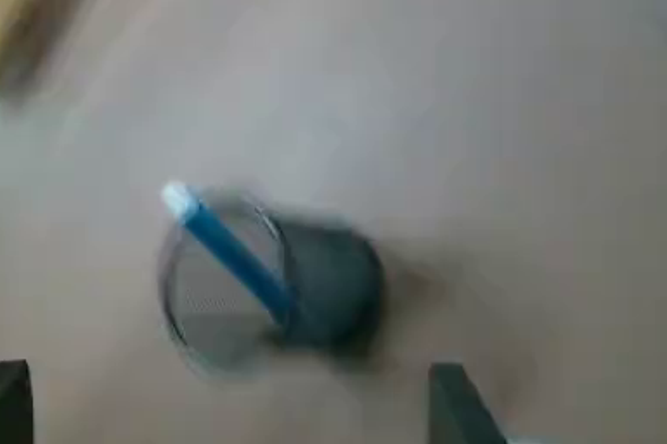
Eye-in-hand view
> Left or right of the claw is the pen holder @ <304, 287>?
right
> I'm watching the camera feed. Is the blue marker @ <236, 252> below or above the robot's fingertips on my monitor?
above
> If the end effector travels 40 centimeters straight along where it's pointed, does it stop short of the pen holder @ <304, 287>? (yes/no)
no
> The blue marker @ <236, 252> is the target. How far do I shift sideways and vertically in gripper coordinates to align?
left 0.9 centimeters, down 2.5 centimeters
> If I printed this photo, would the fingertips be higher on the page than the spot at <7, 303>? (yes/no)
no
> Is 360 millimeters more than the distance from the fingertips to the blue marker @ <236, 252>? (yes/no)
yes
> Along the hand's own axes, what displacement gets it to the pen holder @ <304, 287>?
right 2.5 centimeters, down 5.0 centimeters, forward 19.5 centimeters
